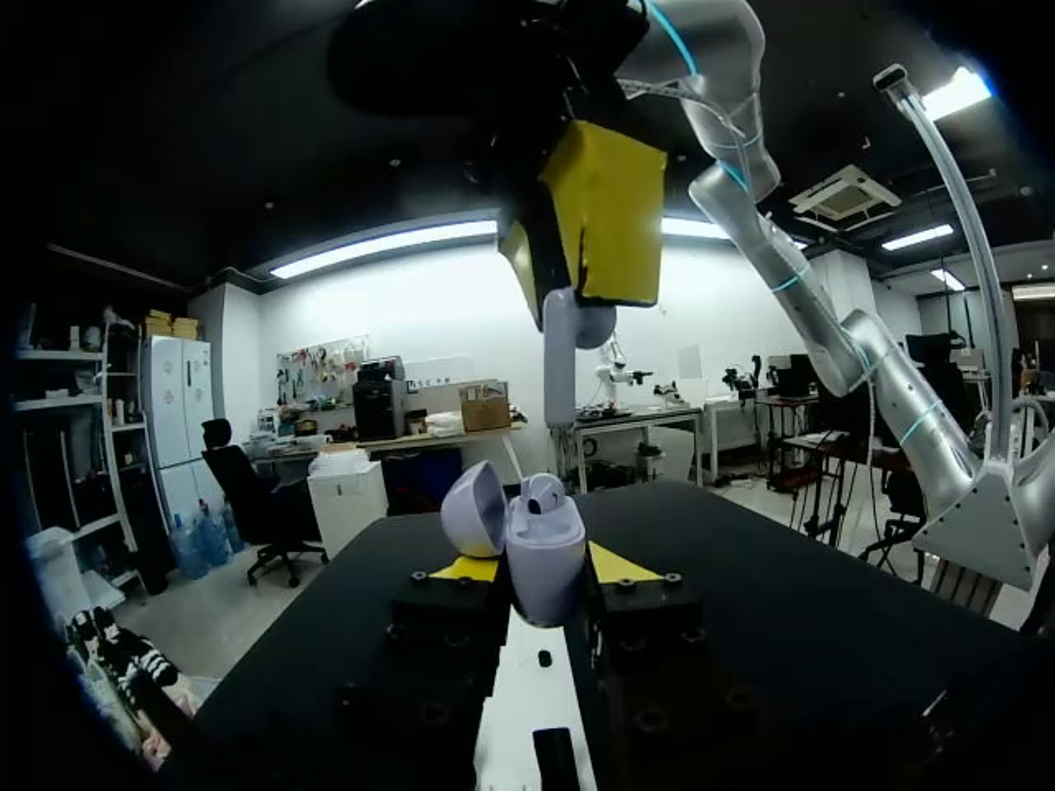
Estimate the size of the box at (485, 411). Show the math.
True size ≈ 33.1 cm
Edges: (482, 383), (488, 429)
Size in the image = sqrt((488 - 482)^2 + (429 - 383)^2) = 46 px
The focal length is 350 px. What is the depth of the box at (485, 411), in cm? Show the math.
Depth = focal length * true size / size in the image = 350 * 33.1 / 46 = 251.8 cm
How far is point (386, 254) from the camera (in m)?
2.94
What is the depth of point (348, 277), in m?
2.93
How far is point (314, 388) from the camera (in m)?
2.90
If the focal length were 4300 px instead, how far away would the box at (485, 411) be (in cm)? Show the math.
Depth = focal length * true size / size in the image = 4300 * 33.1 / 46 = 3094.1 cm
